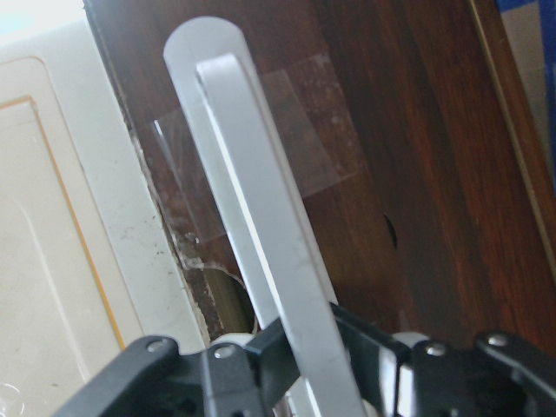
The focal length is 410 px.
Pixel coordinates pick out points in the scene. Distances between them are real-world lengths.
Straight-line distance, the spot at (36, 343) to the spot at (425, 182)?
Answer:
217 millimeters.
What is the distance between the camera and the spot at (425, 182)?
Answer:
216 millimeters.
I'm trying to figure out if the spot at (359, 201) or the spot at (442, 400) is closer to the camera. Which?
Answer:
The spot at (442, 400).
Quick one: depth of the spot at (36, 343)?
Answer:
205 millimeters.
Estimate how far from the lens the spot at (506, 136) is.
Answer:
220 millimeters.
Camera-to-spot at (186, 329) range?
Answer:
210 millimeters.
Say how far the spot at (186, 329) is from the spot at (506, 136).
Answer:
199 millimeters.
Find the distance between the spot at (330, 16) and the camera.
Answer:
209 millimeters.
